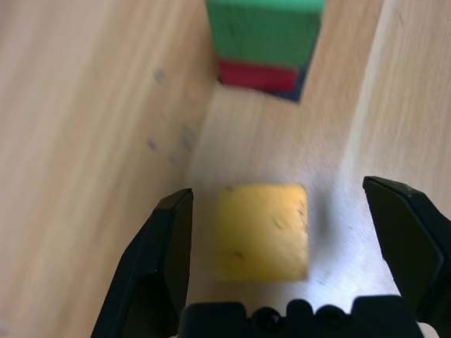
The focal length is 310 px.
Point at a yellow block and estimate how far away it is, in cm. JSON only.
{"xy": [261, 218], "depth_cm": 13.2}
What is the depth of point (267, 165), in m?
0.18
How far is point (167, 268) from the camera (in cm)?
8.0
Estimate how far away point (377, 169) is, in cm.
17.4
